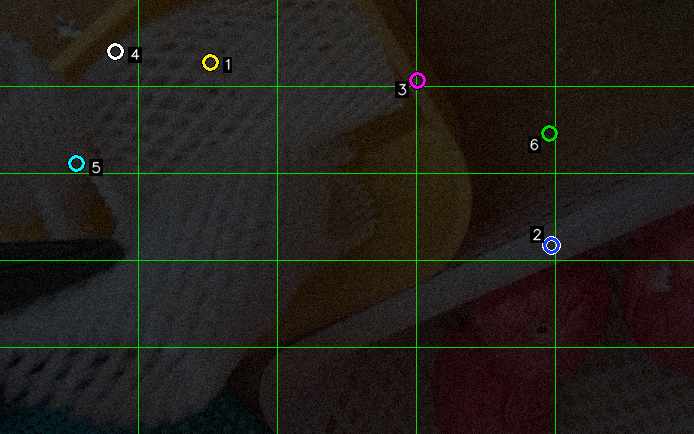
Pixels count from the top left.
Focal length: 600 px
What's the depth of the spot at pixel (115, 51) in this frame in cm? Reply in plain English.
Looks like 23.3 centimeters.
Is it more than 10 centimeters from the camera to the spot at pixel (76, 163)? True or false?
true
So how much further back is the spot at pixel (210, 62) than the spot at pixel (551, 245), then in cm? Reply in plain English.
About 3.1 centimeters further away.
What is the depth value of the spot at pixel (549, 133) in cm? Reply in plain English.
28.8 centimeters or so.
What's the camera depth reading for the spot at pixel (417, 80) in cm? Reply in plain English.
Its depth is about 22.8 centimeters.
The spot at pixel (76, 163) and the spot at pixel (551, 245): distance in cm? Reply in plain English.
Looks like 16.6 centimeters.
